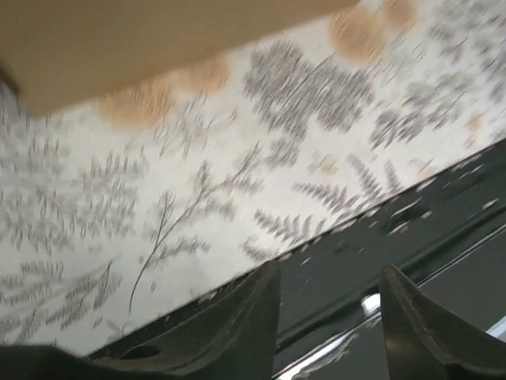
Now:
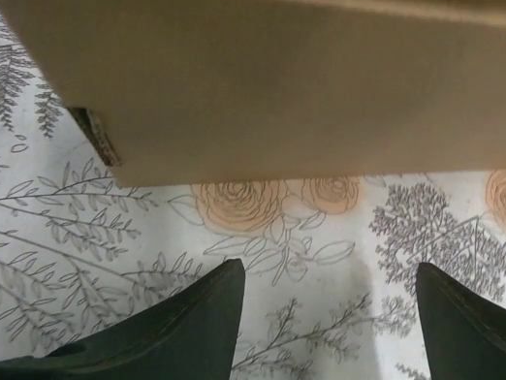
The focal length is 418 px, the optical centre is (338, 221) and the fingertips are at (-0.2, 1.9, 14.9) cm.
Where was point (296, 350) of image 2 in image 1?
[218, 195]
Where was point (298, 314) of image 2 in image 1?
[211, 171]
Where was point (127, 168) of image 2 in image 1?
[33, 94]
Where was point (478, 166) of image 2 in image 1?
[321, 11]
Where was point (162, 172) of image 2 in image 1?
[64, 93]
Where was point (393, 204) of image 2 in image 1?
[257, 67]
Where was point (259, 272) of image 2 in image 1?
[172, 151]
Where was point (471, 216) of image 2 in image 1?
[324, 58]
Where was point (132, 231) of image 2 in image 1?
[63, 149]
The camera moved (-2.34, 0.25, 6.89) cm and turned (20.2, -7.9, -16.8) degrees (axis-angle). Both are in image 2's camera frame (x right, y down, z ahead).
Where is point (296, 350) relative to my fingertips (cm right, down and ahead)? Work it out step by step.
In image 1: (218, 195)
Lens distortion: small
Corrected for the turn = (218, 195) rotated by (-20.2, 7.9, 16.8) degrees = (267, 317)
Parallax in y = 317 − 350 = -33 px
Pixels from centre = 317 − 221 = 96 px
Depth = (focal length × move down − pixels from centre × move ahead) / parallax = (418 × 0.25 − 96 × 6.89) / (-33) = (104.5 − 661.44) / (-33) = -556.94 / (-33) = 16.9 cm
Right of the camera = (x − centre x) × depth / focal length = (296 − 338) × 16.9 / 418 = -1.7 cm
Down from the camera = (y − centre y) × depth / focal length = (350 − 221) × 16.9 / 418 = 5.2 cm
From the fingertips = (right, down, depth) − fingertips = (-1.7, 5.2, 16.9) − (-0.2, 1.9, 14.9) = (-1.5, 3.3, 2.0) cm
Is that point where the fingertips would close? no
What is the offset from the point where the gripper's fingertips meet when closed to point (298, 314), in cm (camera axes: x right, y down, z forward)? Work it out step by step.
In image 1: (211, 171)
Lens distortion: small
Corrected for the turn = (211, 171) rotated by (-20.2, 7.9, 16.8) degrees = (269, 292)
Parallax in x = 269 − 298 = -29 px
Pixels from centre = 269 − 338 = -69 px
Depth = (focal length × move right − pixels from centre × move ahead) / parallax = (418 × (-2.34) − (-69) × 6.89) / (-29) = (-978.12 − (-475.41)) / (-29) = -502.71 / (-29) = 17.3 cm
Right of the camera = (x − centre x) × depth / focal length = (298 − 338) × 17.3 / 418 = -1.7 cm
Down from the camera = (y − centre y) × depth / focal length = (314 − 221) × 17.3 / 418 = 3.8 cm
From the fingertips = (right, down, depth) − fingertips = (-1.7, 3.8, 17.3) − (-0.2, 1.9, 14.9) = (-1.5, 1.9, 2.4) cm
Is that point where the fingertips would close? no
